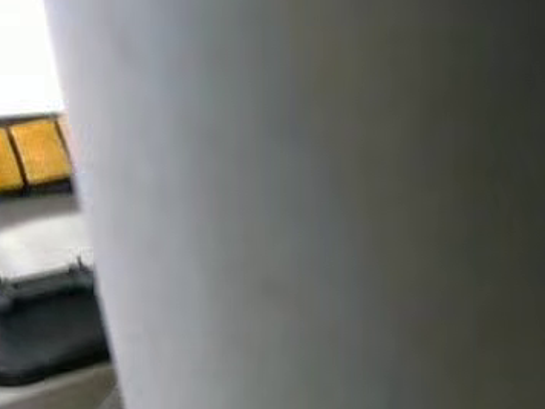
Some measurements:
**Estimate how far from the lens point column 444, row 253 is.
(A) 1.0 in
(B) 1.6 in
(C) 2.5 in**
(C) 2.5 in

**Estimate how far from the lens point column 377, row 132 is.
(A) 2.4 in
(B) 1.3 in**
(A) 2.4 in

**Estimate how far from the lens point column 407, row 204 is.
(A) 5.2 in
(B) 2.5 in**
(B) 2.5 in

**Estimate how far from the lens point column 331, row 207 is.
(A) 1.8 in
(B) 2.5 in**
(B) 2.5 in

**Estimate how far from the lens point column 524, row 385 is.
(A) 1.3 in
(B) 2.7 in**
(B) 2.7 in

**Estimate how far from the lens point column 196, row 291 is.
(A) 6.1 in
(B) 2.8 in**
(B) 2.8 in

